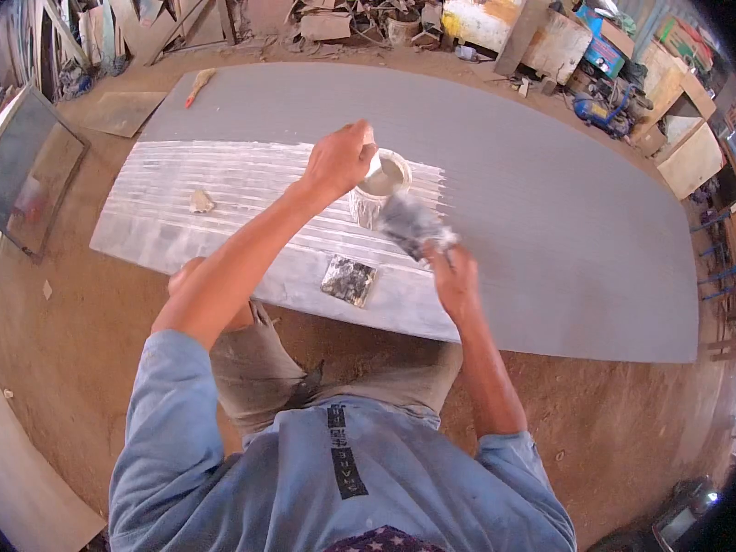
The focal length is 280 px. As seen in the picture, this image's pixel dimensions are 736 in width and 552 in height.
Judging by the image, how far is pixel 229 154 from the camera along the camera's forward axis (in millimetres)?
595

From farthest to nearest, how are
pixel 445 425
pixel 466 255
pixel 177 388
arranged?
1. pixel 445 425
2. pixel 466 255
3. pixel 177 388

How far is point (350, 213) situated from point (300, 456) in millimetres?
449

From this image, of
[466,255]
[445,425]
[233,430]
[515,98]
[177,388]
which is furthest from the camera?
[515,98]

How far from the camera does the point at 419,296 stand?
54.1 cm

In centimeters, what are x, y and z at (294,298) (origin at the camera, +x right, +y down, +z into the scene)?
(-13.8, 4.4, 52.4)

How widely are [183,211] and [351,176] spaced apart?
463mm

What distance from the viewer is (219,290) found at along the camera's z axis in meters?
0.28

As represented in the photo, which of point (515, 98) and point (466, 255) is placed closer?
point (466, 255)

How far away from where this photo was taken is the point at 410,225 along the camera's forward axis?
14.88 inches

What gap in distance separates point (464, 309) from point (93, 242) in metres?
0.98

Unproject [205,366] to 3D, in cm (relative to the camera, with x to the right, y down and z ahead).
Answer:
(-16.5, 9.5, 24.5)

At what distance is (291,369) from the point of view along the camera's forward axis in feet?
1.65

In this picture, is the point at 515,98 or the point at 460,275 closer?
the point at 460,275

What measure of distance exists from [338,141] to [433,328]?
0.38m

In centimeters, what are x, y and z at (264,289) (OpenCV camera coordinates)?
(-20.0, 2.6, 52.2)

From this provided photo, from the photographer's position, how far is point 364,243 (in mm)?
559

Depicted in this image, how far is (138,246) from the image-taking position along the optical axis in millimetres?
541

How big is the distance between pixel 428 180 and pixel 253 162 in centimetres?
40.5

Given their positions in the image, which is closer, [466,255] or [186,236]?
[466,255]

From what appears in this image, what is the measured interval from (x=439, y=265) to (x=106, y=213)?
2.959ft

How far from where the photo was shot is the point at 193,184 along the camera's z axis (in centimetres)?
56.6

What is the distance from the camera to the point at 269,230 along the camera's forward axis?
0.31m
